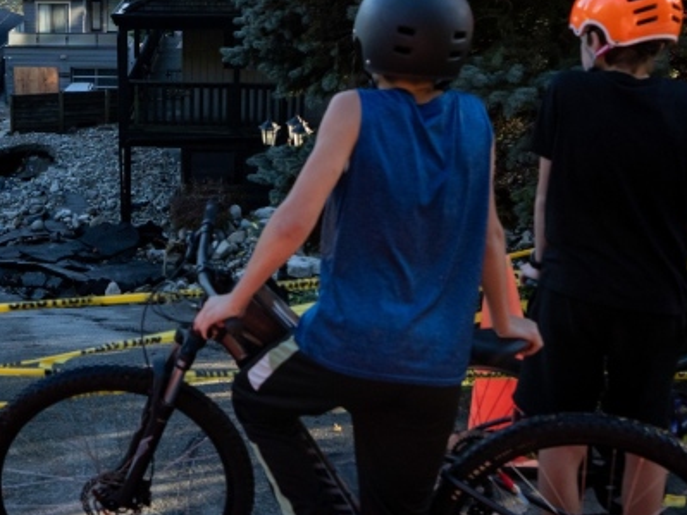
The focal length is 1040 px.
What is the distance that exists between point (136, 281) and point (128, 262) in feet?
6.40

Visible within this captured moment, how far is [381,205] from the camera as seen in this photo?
2.73 meters

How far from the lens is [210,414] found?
3.38 meters

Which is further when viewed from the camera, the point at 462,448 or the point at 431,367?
the point at 462,448

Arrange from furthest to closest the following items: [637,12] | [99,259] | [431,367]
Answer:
[99,259] > [637,12] > [431,367]

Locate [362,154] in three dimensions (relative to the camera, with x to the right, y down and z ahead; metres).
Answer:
(0.04, -0.27, 2.71)

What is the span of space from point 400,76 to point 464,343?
0.72m

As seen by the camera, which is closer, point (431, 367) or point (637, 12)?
point (431, 367)

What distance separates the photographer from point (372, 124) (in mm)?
2710

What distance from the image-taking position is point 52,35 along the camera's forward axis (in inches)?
1765

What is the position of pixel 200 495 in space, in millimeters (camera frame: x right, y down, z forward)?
(-566, 938, 4086)

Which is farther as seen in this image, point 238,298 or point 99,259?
point 99,259

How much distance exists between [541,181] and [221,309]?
4.11 feet

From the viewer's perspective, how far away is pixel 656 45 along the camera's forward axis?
3.41 metres

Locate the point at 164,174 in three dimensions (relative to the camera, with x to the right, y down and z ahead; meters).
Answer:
(-4.57, -2.12, 26.15)

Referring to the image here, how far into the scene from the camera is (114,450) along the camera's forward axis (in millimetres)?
4110

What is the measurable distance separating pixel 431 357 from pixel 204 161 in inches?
867

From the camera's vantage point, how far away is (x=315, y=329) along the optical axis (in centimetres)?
289

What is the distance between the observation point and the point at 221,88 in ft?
68.4

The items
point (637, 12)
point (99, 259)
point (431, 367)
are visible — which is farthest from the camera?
point (99, 259)

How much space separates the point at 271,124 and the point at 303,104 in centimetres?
111

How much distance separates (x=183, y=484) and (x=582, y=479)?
146 centimetres

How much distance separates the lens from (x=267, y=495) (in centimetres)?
476
